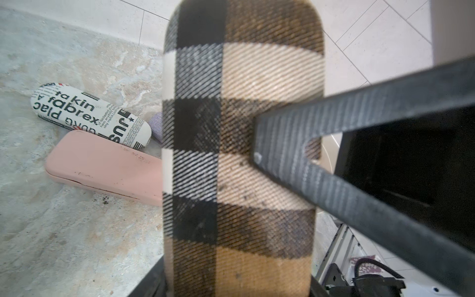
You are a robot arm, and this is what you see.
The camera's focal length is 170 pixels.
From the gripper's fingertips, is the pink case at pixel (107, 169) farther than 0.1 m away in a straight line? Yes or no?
Yes
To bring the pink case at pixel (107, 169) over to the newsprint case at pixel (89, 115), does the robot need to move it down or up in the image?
Up
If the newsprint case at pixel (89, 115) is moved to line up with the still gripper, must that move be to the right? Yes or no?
Yes
